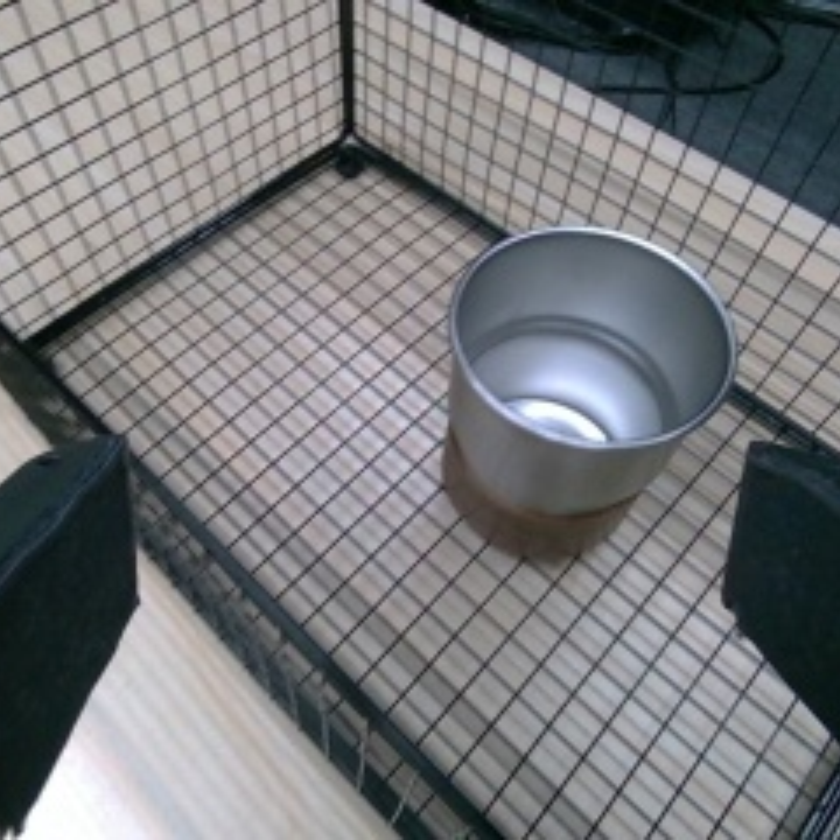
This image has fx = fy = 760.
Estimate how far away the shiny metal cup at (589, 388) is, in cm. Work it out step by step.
Actual size ≈ 10.0 cm
Edge pixels: (586, 545), (594, 230)
Size in pixels = sqrt((594 - 586)^2 + (545 - 230)^2) = 315 px
Depth = focal length * actual size / size in pixels = 760 * 10.0 / 315 = 24.1 cm
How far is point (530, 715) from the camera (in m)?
0.241
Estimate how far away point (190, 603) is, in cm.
26.2
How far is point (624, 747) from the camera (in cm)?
23.6
